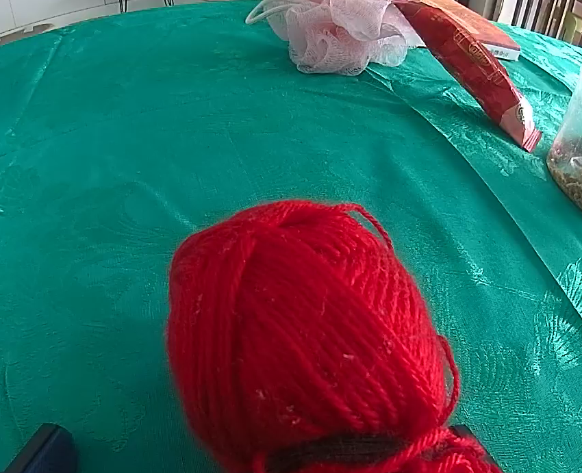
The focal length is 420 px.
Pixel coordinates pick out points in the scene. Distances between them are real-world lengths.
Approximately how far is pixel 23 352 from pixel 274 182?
0.129 meters

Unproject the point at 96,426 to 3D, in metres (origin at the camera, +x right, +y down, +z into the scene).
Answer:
(-0.060, 0.058, 0.112)

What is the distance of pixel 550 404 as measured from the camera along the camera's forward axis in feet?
0.424

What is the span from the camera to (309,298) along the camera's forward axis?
0.078 m

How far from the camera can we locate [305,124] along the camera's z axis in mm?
234

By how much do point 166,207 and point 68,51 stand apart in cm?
26.1

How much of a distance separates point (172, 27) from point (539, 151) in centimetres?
32.6

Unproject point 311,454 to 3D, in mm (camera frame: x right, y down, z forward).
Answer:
(4, 41, 73)

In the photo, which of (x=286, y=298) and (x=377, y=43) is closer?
(x=286, y=298)

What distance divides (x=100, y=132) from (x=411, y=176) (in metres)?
0.173

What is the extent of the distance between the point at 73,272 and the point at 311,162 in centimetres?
12.2

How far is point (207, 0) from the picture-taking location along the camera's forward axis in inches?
92.66

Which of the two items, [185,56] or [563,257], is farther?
[185,56]

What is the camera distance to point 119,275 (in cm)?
15.4

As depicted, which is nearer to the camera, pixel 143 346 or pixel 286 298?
pixel 286 298

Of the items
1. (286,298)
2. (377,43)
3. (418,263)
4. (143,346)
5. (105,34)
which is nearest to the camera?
(286,298)

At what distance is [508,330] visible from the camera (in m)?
0.151

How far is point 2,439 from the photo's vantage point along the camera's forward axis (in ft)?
0.338

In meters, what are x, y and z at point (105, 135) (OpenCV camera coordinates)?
(-0.103, -0.061, 0.221)

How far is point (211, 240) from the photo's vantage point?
9.1 centimetres

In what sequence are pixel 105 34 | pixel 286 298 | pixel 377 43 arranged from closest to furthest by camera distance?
pixel 286 298
pixel 377 43
pixel 105 34

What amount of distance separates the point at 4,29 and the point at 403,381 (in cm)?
301.9

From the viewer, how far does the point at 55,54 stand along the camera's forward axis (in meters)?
0.322
